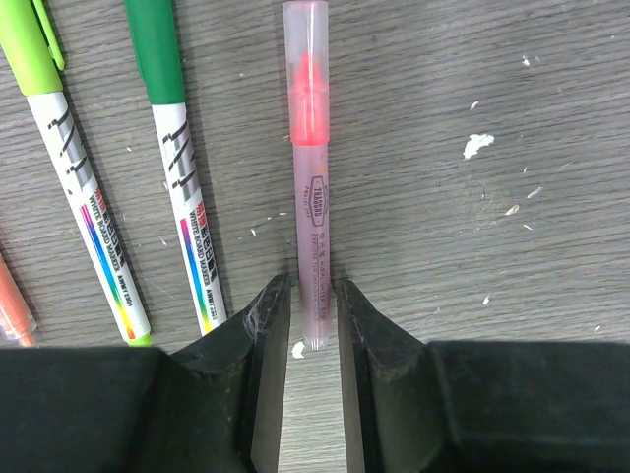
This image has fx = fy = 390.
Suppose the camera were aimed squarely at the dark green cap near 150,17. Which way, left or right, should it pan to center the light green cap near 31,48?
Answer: left
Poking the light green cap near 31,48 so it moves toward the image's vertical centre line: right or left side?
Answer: left
